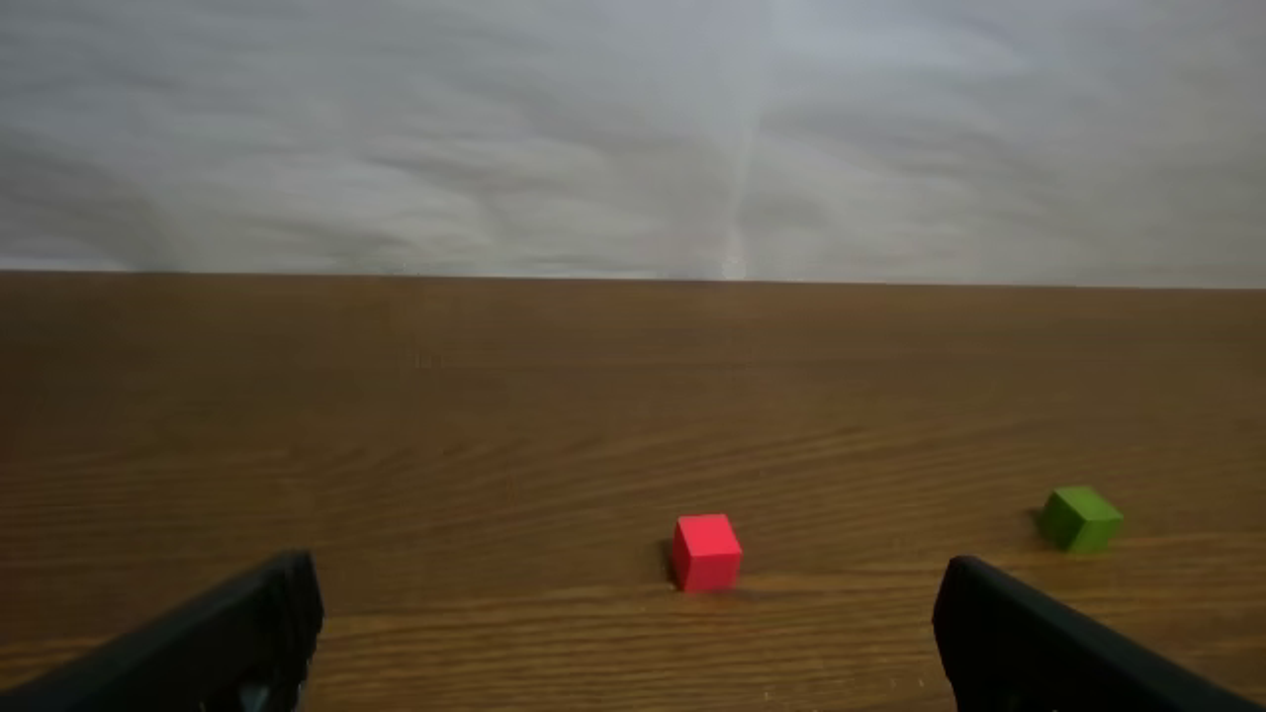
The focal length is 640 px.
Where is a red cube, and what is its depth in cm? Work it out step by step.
Location: (705, 550)
Opposite edges: (706, 515), (706, 590)
Size in the image = 590 - 515 = 75 px
Actual size ≈ 3.7 cm
Distance from the camera = focal length * actual size / size in the image = 640 * 3.7 / 75 = 31.6 cm
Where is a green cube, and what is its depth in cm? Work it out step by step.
Location: (1079, 519)
Opposite edges: (1056, 548), (1098, 495)
Size in the image = sqrt((1098 - 1056)^2 + (548 - 495)^2) = 68 px
Actual size ≈ 3.9 cm
Distance from the camera = focal length * actual size / size in the image = 640 * 3.9 / 68 = 36.7 cm
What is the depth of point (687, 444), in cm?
42.4
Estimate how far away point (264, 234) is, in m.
0.575
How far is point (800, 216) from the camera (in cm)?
65.7
